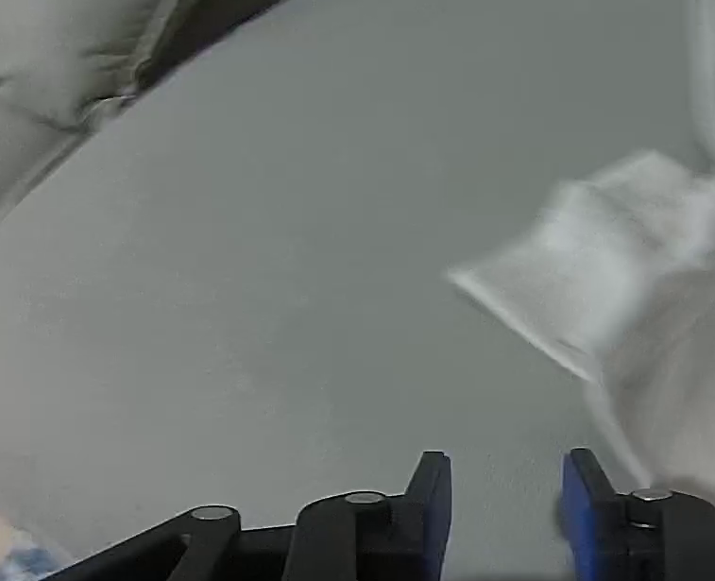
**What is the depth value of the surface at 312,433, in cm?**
27.0 cm

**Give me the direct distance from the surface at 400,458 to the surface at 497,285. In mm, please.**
88 mm

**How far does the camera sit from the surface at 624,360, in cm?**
23.6 cm

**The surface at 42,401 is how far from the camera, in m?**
0.300 m

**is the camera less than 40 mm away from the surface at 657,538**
No

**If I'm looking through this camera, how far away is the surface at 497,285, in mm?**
297 mm

